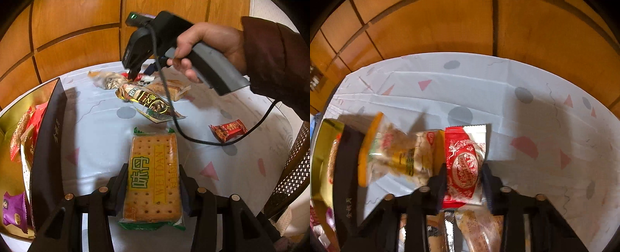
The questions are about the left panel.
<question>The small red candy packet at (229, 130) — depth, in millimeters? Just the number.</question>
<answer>157</answer>
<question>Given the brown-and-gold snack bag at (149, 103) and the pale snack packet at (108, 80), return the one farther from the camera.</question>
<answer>pale snack packet</answer>
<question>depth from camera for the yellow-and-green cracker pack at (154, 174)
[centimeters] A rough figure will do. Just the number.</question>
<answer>10</answer>
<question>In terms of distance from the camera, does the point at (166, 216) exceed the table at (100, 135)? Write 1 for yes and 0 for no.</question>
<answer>0</answer>
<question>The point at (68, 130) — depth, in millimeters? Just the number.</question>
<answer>151</answer>
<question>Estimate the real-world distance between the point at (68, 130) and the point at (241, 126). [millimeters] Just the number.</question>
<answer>289</answer>
